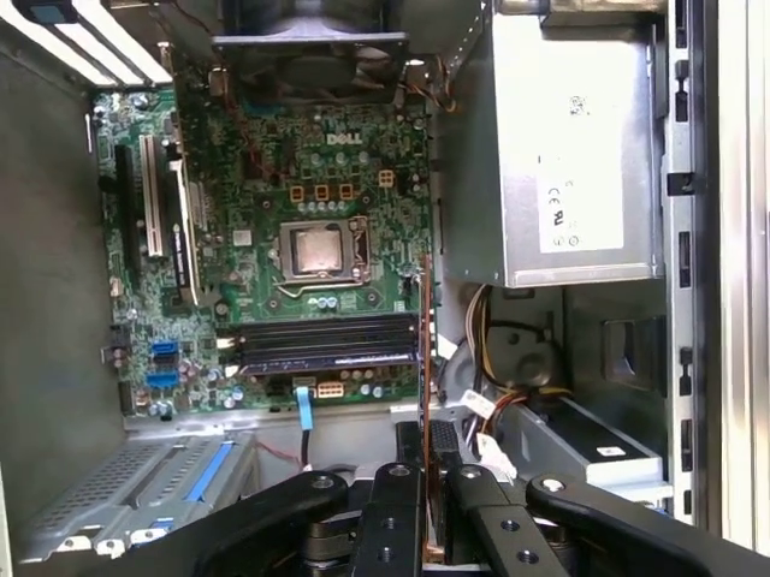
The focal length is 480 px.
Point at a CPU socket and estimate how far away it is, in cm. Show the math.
Location: (319, 251)
Edge pixels: (278, 253), (368, 249)
Apparent size = √((368 − 278)² + (253 − 249)²) = 90 px
Actual size ≈ 6.8 cm
Depth = focal length × actual size / apparent size = 480 × 6.8 / 90 = 36.3 cm
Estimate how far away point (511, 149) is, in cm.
22.7
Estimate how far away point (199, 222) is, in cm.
29.8
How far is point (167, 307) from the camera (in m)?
0.358
